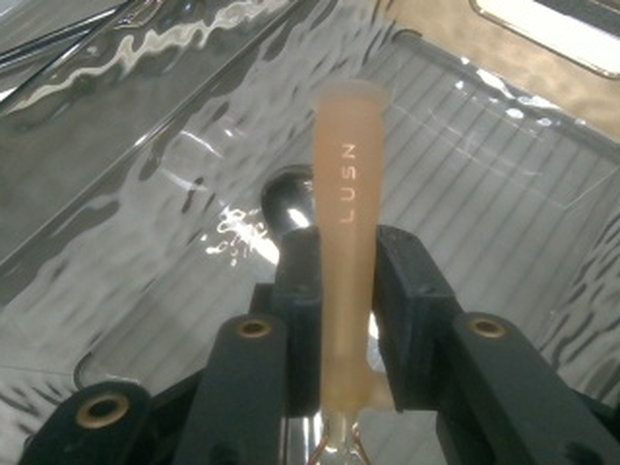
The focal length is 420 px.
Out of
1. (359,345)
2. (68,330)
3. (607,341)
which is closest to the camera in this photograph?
(359,345)

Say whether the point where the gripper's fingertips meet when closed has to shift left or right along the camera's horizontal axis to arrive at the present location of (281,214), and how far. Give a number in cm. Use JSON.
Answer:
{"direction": "left", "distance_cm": 2.2}

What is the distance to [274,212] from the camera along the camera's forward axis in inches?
7.72

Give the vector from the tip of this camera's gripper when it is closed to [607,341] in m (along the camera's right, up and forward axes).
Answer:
(0.083, -0.027, 0.016)

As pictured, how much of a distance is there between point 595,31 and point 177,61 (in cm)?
18.9

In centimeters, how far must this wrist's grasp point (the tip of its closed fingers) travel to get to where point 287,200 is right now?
8.8

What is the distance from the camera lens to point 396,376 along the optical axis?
0.252 ft

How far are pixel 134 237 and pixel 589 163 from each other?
0.719 feet

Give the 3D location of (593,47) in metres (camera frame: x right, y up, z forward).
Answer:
(0.130, 0.085, 0.192)

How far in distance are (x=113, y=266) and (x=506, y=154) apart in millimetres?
192

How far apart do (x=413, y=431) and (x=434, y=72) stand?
0.608 ft

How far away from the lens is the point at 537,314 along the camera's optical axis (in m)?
0.184

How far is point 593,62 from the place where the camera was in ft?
0.646

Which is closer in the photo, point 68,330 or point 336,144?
point 336,144

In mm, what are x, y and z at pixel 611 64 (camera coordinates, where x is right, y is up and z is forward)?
(139, 77, 192)

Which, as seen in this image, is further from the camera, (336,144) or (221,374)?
(336,144)

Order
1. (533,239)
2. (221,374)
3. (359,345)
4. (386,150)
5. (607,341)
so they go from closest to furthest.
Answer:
1. (221,374)
2. (359,345)
3. (607,341)
4. (533,239)
5. (386,150)

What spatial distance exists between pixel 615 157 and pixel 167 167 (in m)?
0.217

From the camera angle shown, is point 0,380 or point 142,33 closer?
point 0,380

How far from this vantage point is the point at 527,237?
0.651 ft

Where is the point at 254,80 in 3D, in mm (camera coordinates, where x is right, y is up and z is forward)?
(-21, 59, 164)

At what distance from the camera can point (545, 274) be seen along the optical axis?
19.1 centimetres

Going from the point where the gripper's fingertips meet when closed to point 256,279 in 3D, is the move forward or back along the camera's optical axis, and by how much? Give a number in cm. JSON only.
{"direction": "forward", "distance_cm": 8.0}

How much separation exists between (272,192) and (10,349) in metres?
0.116

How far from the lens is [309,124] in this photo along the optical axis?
0.735ft

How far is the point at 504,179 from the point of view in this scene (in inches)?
8.29

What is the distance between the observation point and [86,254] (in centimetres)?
14.3
